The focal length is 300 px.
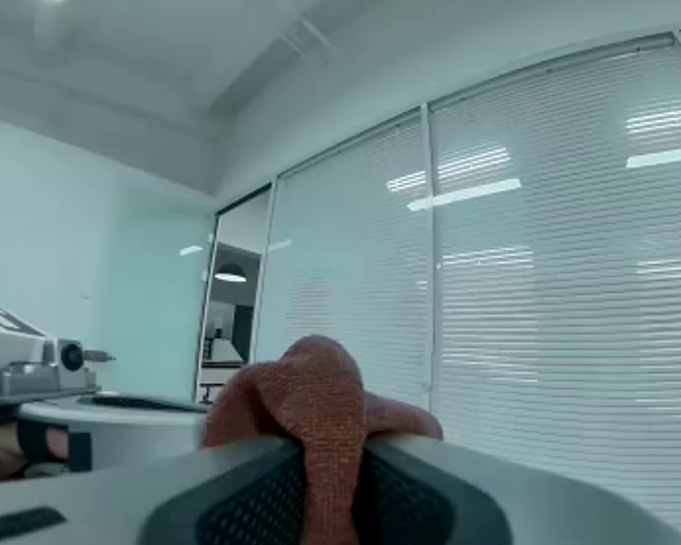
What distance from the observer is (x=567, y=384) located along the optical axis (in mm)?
675

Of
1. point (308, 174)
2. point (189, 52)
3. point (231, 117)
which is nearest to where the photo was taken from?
point (308, 174)

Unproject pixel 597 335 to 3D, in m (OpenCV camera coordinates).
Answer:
(0.699, 0.164, 0.651)

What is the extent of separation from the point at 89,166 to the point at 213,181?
985mm

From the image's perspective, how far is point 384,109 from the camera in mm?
1319

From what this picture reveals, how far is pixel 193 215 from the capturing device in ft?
7.374

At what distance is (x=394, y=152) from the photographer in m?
1.269

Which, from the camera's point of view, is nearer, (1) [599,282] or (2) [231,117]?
(1) [599,282]

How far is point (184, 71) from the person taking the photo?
203.2 cm

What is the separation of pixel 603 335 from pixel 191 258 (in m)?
2.470

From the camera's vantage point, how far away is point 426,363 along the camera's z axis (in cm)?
95.8

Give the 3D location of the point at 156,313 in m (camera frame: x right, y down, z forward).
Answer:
(-1.365, 0.298, 1.980)

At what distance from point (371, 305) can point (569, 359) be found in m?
0.716

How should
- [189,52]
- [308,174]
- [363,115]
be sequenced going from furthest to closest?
1. [189,52]
2. [308,174]
3. [363,115]

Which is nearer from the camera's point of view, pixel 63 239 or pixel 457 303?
pixel 457 303

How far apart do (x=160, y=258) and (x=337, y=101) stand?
1664 millimetres

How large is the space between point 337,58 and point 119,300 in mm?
2195

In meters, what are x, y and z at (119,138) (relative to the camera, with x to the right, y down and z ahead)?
(-1.673, -1.034, 1.850)

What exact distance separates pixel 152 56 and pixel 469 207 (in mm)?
2613

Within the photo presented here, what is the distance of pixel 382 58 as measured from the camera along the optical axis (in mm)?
1404

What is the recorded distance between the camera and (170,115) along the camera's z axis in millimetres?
2132

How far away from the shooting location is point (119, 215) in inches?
72.42
